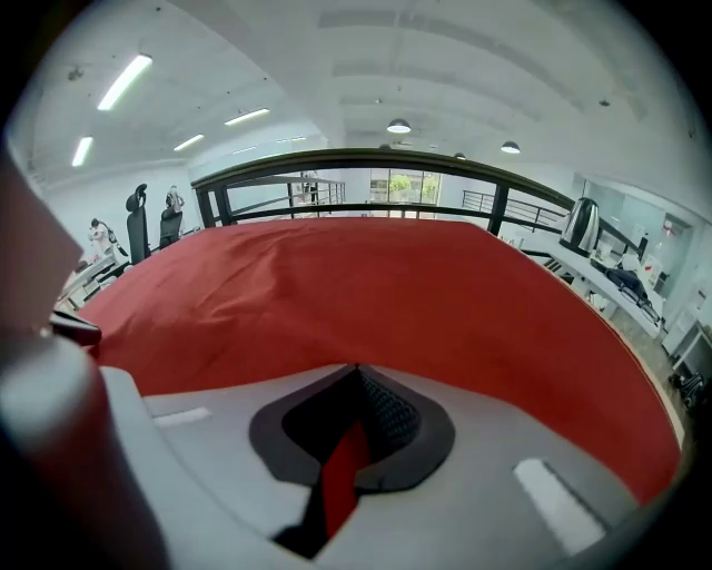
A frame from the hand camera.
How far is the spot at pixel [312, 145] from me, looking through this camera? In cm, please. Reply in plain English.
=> The estimated depth of the spot at pixel [312, 145] from the camera is 416.8 centimetres.
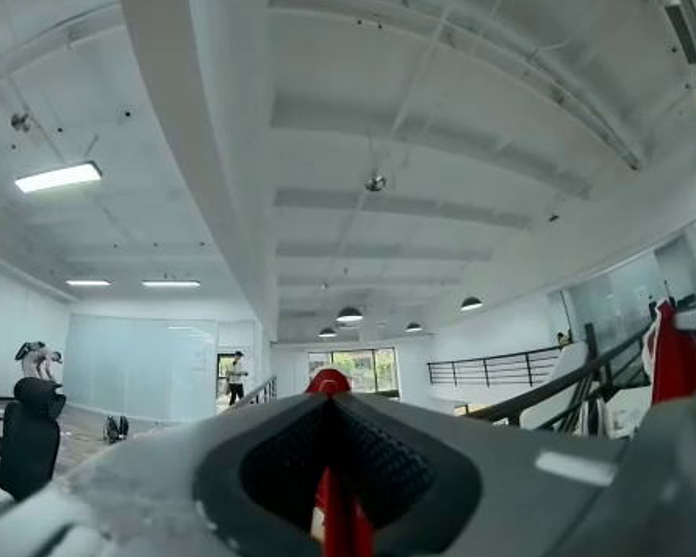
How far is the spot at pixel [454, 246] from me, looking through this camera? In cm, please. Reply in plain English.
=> The estimated depth of the spot at pixel [454, 246] from the camera is 548.1 centimetres.
